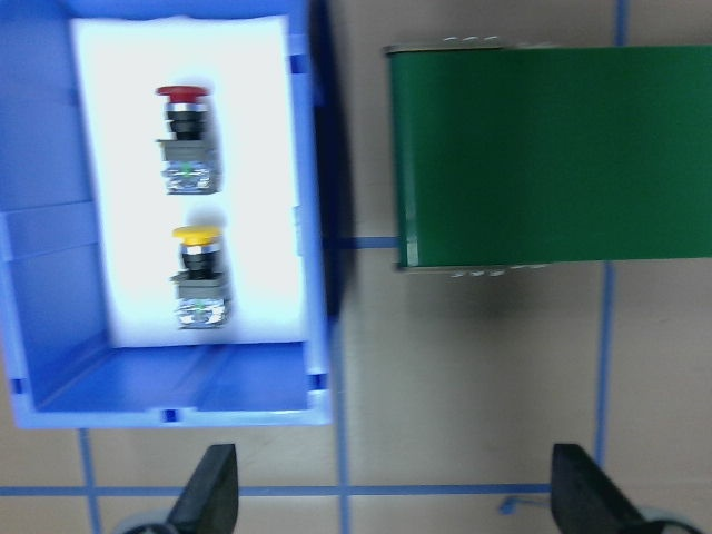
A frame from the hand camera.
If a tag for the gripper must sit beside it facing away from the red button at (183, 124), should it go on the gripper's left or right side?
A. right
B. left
A. right
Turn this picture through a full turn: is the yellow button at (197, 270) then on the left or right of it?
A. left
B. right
A. left
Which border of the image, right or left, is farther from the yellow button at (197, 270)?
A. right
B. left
A. right
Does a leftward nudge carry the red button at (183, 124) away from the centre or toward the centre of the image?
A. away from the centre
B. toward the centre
A. away from the centre
